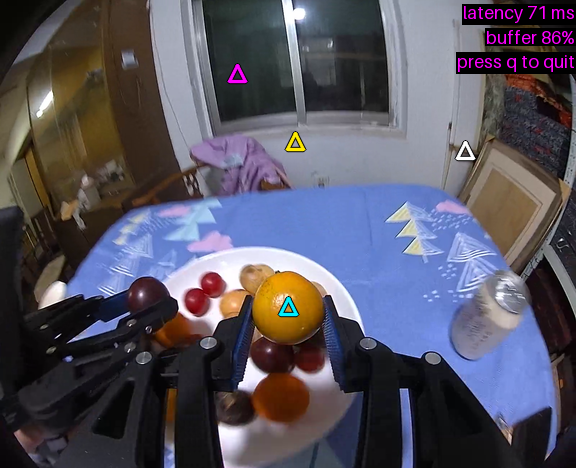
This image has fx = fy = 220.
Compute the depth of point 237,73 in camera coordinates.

39.0 inches

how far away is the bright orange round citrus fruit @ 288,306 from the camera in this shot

4.0 inches

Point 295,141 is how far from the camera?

44.0 inches

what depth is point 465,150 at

35.0 inches

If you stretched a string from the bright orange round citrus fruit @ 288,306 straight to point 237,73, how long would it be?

55.4 inches

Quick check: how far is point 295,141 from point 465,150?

39.8 inches

